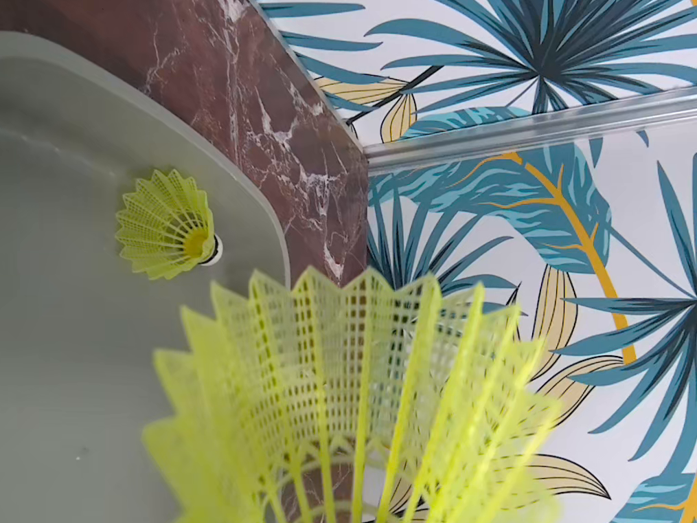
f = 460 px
1. Tell me the width of the neon yellow-green shuttlecock at [165, 220] in the real world.
Best guess: 61 mm.
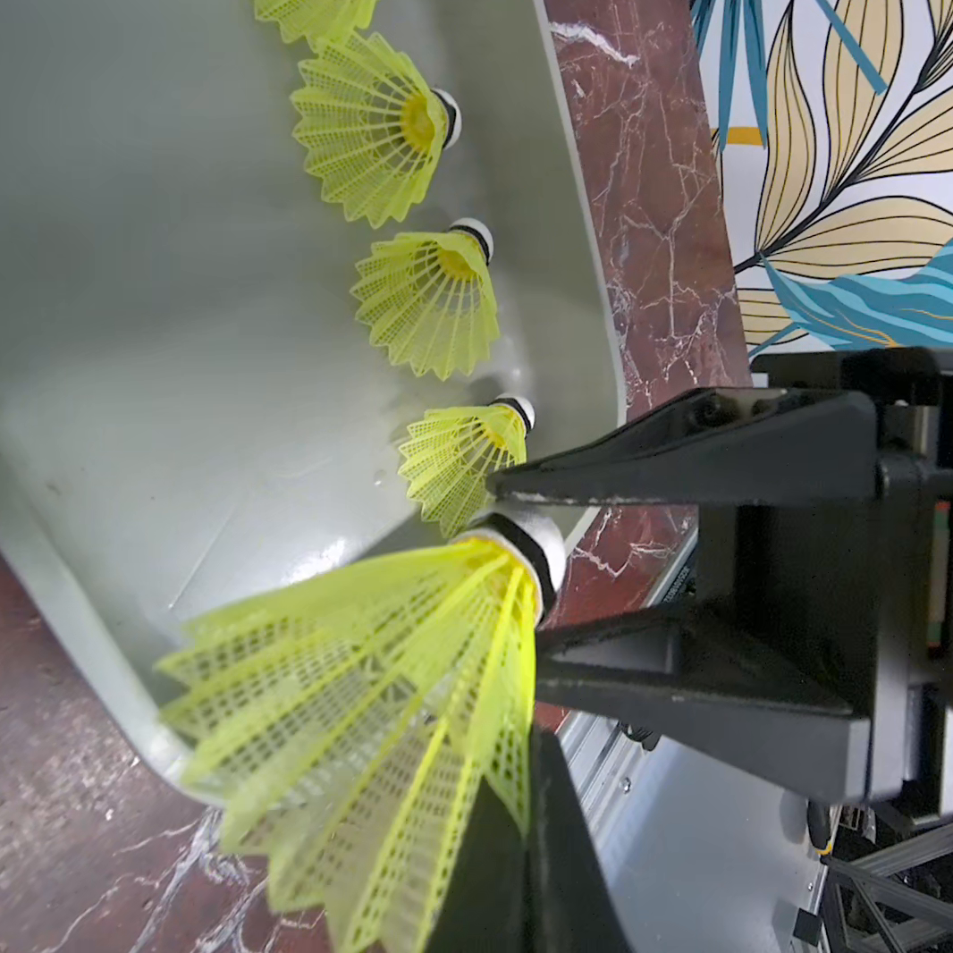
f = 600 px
2. Tell me the width of the stray shuttlecock at [425, 288] in the real world.
Best guess: 63 mm.
